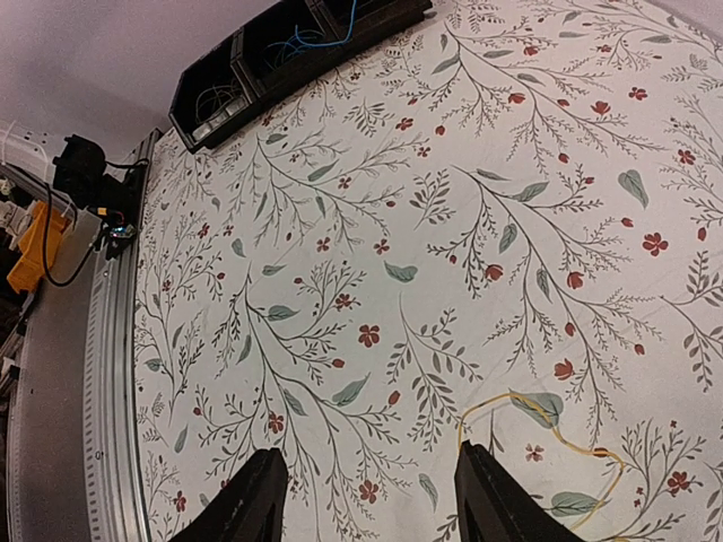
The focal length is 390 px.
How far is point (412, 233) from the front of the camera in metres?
0.28

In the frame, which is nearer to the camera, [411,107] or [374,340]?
[374,340]

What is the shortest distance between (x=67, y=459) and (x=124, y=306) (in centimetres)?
23.8

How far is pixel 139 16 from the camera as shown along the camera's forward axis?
500 millimetres

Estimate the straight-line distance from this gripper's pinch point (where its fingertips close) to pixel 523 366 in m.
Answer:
0.14

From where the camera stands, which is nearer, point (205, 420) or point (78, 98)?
point (205, 420)

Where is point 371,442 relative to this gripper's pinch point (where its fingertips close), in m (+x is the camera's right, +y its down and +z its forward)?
(0.004, 0.057, 0.133)

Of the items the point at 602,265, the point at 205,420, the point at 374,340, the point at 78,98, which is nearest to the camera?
the point at 602,265

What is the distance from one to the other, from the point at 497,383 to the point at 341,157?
0.25 m

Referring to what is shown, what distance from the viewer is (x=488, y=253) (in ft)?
0.81

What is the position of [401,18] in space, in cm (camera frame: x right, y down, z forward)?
(4.6, -29.9, 39.3)

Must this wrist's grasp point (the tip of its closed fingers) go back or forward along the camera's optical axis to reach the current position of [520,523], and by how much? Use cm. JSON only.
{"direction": "back", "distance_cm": 3.7}

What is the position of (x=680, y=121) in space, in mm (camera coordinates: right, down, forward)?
(245, -113, 211)

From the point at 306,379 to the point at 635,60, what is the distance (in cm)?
39.2

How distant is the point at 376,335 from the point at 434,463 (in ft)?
0.31

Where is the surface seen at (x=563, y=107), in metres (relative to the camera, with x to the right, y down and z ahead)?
(0.164, -0.131, 0.267)

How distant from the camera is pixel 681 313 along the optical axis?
0.17 meters

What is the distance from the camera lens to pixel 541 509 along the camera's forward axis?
0.193ft

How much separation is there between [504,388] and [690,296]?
0.13 m

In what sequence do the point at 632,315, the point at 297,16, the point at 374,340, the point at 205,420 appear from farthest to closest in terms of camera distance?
the point at 297,16 → the point at 205,420 → the point at 374,340 → the point at 632,315

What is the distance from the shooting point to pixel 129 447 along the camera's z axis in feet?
1.06

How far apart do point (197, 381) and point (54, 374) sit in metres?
0.40

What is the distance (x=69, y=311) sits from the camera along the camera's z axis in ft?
1.74

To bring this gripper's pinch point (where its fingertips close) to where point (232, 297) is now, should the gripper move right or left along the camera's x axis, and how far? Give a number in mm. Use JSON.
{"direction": "left", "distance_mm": 122}

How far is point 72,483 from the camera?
0.35 metres

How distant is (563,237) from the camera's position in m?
0.23
